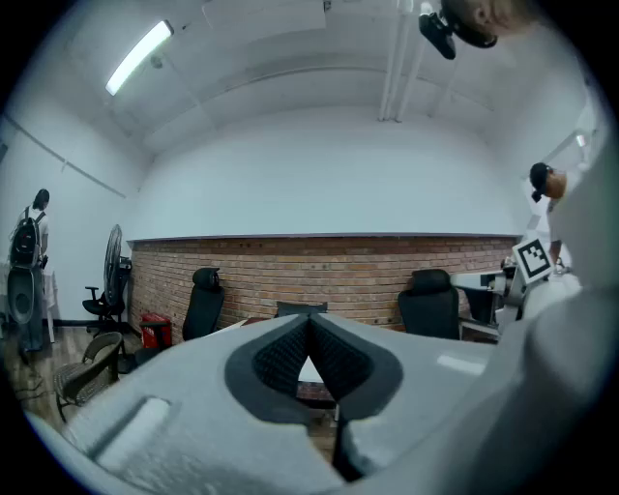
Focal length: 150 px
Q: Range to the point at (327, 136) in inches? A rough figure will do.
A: 46
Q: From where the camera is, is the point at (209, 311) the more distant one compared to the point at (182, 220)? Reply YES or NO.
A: NO
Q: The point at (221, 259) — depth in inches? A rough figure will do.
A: 47
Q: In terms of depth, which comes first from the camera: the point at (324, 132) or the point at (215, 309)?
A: point at (215, 309)
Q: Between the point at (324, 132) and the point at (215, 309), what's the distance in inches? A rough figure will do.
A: 69
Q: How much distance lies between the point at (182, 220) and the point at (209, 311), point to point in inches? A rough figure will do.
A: 38
